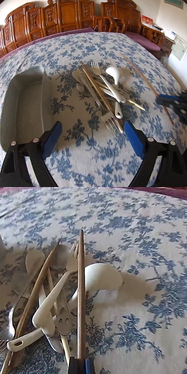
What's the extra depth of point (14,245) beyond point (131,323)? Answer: 14.1 centimeters
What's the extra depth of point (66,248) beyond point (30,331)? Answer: 11.2 centimeters
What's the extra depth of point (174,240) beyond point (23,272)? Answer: 5.3 centimeters
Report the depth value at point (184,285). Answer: 23.9 centimeters
